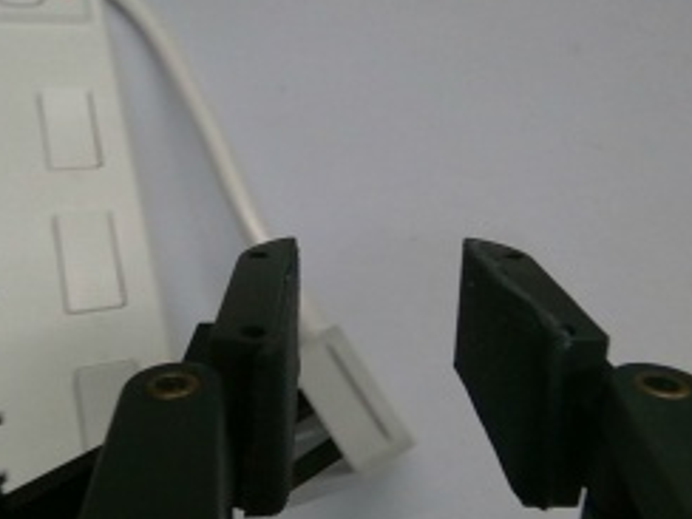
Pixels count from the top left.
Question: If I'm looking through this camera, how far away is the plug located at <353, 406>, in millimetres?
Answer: 147 millimetres, roughly.

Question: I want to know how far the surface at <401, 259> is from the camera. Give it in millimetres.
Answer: Its depth is about 217 millimetres.

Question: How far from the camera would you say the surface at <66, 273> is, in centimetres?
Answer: The depth is 15.3 centimetres.

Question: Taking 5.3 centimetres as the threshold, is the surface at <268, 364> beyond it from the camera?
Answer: Yes

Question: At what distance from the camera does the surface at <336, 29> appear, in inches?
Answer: Depth: 10.7 inches.

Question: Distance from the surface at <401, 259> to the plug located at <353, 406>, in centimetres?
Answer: I get 8.0 centimetres.

